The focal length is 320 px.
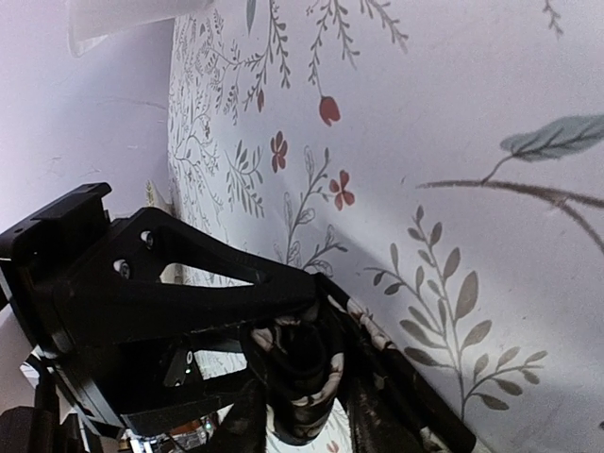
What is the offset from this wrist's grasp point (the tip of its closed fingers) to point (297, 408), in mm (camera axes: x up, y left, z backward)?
(0, 3, 11)

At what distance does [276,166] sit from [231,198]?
7.0 centimetres

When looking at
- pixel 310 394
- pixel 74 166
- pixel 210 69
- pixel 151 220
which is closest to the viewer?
pixel 310 394

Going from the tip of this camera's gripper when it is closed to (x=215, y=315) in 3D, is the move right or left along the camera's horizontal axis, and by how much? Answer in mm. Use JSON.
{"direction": "left", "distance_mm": 27}

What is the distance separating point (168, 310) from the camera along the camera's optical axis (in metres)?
0.084

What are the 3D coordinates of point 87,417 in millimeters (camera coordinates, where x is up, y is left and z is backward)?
(-83, 93, -100)

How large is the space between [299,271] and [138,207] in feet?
1.742

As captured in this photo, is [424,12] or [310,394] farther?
[310,394]

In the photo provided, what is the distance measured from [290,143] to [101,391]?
0.389 feet

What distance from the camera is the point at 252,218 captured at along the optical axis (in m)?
0.168

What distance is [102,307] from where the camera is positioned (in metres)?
0.076

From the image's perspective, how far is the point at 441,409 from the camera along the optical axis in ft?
0.221

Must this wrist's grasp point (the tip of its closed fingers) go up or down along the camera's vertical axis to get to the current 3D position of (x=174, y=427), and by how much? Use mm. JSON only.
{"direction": "down", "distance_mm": 28}

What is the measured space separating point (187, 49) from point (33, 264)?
0.305 m

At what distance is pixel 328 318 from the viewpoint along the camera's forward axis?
0.101 metres

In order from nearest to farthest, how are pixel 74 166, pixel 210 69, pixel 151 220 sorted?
pixel 151 220 → pixel 210 69 → pixel 74 166

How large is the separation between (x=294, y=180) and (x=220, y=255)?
40mm

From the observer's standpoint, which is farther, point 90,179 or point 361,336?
point 90,179

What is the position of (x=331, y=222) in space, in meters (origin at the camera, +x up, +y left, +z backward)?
(0.001, -0.009, -0.105)

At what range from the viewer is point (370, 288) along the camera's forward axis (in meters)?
0.091

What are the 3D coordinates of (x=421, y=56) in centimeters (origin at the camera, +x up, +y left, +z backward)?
(3.9, -2.7, -6.4)

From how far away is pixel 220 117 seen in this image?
0.203 m

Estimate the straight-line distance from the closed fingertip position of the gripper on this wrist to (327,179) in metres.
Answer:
0.068

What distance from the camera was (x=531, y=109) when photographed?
0.148 feet

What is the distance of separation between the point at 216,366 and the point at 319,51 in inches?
13.06

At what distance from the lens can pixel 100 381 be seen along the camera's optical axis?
9.0 centimetres

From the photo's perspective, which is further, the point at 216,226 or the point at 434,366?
the point at 216,226
